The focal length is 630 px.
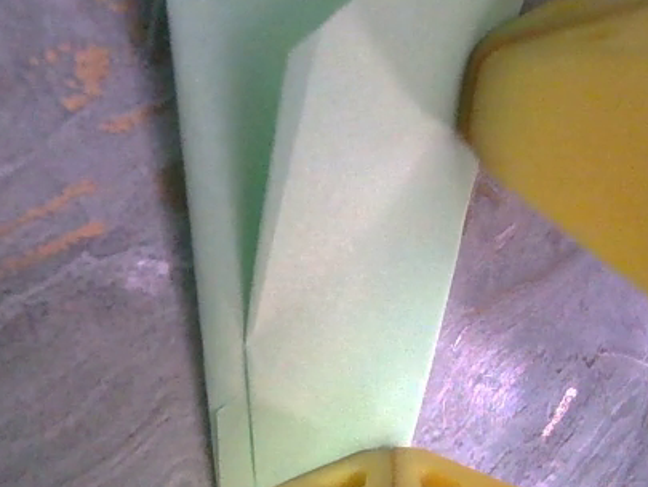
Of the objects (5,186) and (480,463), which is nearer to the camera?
(5,186)

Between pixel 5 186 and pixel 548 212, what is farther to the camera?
pixel 548 212

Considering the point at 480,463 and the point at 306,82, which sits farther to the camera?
the point at 480,463

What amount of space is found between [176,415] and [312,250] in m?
0.022

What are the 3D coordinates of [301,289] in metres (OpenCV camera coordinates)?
(-0.002, 0.005, 0.071)

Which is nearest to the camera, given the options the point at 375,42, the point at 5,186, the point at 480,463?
the point at 5,186

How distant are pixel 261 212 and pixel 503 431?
87 mm

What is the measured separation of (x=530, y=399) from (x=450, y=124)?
0.076m

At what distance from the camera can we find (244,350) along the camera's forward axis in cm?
6.9

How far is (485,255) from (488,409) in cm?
3.5

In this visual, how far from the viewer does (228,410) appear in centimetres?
6.9

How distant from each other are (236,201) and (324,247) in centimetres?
1.4

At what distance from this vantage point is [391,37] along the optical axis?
0.071 meters

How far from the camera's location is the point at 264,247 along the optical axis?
6.6 cm

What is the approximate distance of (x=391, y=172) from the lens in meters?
0.077

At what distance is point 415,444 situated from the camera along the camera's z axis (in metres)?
0.101

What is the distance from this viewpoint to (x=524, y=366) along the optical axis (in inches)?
4.95

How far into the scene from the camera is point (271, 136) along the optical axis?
0.063m

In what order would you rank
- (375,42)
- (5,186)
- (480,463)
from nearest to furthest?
(5,186), (375,42), (480,463)

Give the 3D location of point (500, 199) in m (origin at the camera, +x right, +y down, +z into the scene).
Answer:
(0.029, -0.007, 0.101)

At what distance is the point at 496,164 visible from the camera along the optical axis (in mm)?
81

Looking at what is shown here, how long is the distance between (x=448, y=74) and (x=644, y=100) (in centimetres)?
2.4

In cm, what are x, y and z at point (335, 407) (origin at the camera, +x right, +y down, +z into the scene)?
(0.2, 2.1, 8.1)
